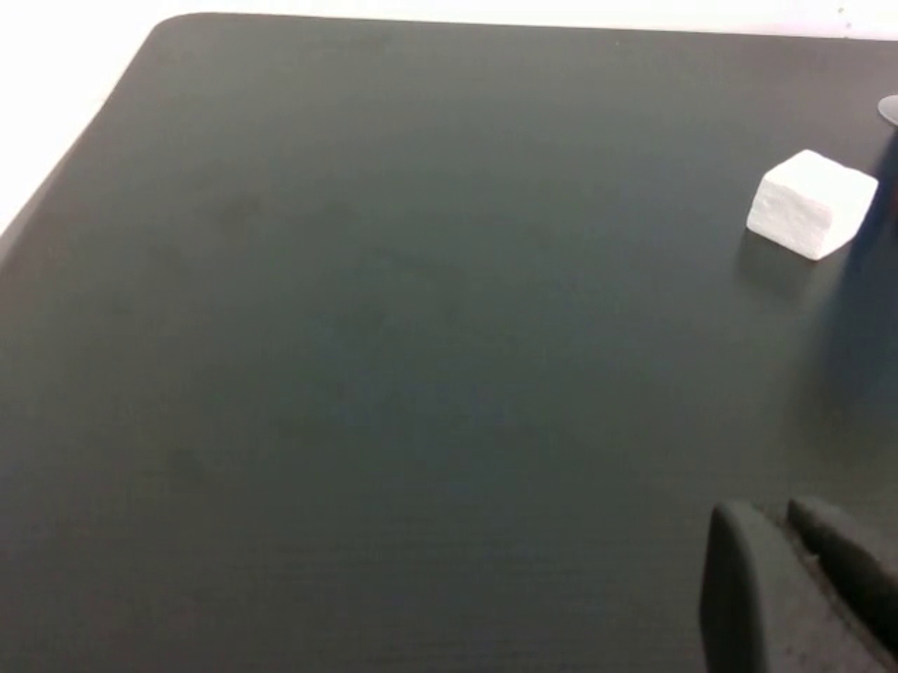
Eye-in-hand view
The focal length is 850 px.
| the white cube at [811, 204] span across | 4.6 centimeters |
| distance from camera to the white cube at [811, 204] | 35.2 centimeters |
